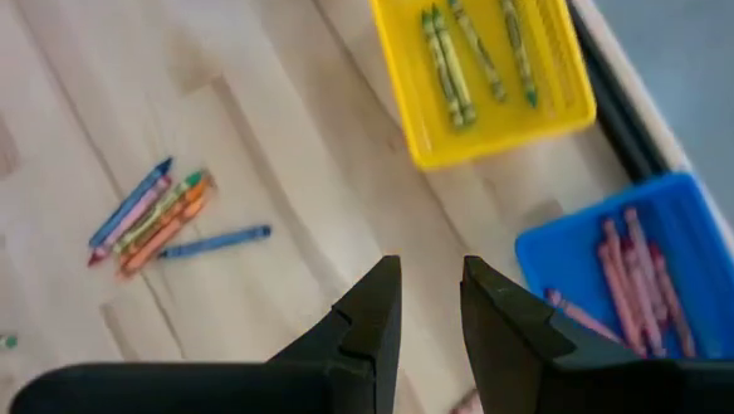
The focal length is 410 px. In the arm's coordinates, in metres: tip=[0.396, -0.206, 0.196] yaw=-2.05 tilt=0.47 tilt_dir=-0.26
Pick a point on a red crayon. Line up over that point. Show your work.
Red crayon: at (662, 277)
Spot straight below the gripper: (443, 260)
Error right in the image ≈ 0.151 m
Error up in the image ≈ -0.011 m
Image right, in the arm's axes = (cos(yaw), sin(yaw)) = (cos(-2.05), sin(-2.05)) = (-0.461, -0.887)
Image up, in the arm's axes = (-sin(yaw), cos(yaw)) = (0.887, -0.461)
Move = error right × image right + error up × image up = 0.151 × (-0.461, -0.887) + (-0.011) × (0.887, -0.461) = (-0.079, -0.129) m
Goal = tip + move = (0.396, -0.206) + (-0.079, -0.129) = (0.317, -0.335) m
Distance to move = √((-0.079)² + (-0.129)²) = 0.151 m
Lined up before the move (within 0.02 m)? 0.151 ≥ 0.02, so no
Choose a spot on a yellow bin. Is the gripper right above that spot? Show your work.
Yellow bin: at (512, 123)
Spot straight below the gripper: (443, 260)
Error right in the image ≈ 0.049 m
Error up in the image ≈ 0.098 m
Image right, in the arm's axes = (cos(yaw), sin(yaw)) = (cos(-2.05), sin(-2.05)) = (-0.461, -0.887)
Image up, in the arm's axes = (-sin(yaw), cos(yaw)) = (0.887, -0.461)
Move = error right × image right + error up × image up = 0.049 × (-0.461, -0.887) + 0.098 × (0.887, -0.461) = (0.064, -0.089) m
Goal = tip + move = (0.396, -0.206) + (0.064, -0.089) = (0.460, -0.295) m
Distance to move = √(0.064² + (-0.089)²) = 0.110 m
Lined up (within 0.02 m)? 0.110 ≥ 0.02, so no
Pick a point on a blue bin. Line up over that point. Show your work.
Blue bin: at (557, 248)
Spot straight below the gripper: (443, 260)
Error right in the image ≈ 0.081 m
Error up in the image ≈ 0.009 m
Image right, in the arm's axes = (cos(yaw), sin(yaw)) = (cos(-2.05), sin(-2.05)) = (-0.461, -0.887)
Image up, in the arm's axes = (-sin(yaw), cos(yaw)) = (0.887, -0.461)
Move = error right × image right + error up × image up = 0.081 × (-0.461, -0.887) + 0.009 × (0.887, -0.461) = (-0.029, -0.076) m
Goal = tip + move = (0.396, -0.206) + (-0.029, -0.076) = (0.367, -0.282) m
Distance to move = √((-0.029)² + (-0.076)²) = 0.081 m
Lined up before the move (within 0.02 m)? 0.081 ≥ 0.02, so no
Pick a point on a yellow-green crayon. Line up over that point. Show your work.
Yellow-green crayon: at (529, 76)
Spot straight below the gripper: (443, 260)
Error right in the image ≈ 0.061 m
Error up in the image ≈ 0.131 m
Image right, in the arm's axes = (cos(yaw), sin(yaw)) = (cos(-2.05), sin(-2.05)) = (-0.461, -0.887)
Image up, in the arm's axes = (-sin(yaw), cos(yaw)) = (0.887, -0.461)
Move = error right × image right + error up × image up = 0.061 × (-0.461, -0.887) + 0.131 × (0.887, -0.461) = (0.088, -0.114) m
Goal = tip + move = (0.396, -0.206) + (0.088, -0.114) = (0.484, -0.320) m
Distance to move = √(0.088² + (-0.114)²) = 0.144 m
Lined up before the move (within 0.02 m)? 0.144 ≥ 0.02, so no
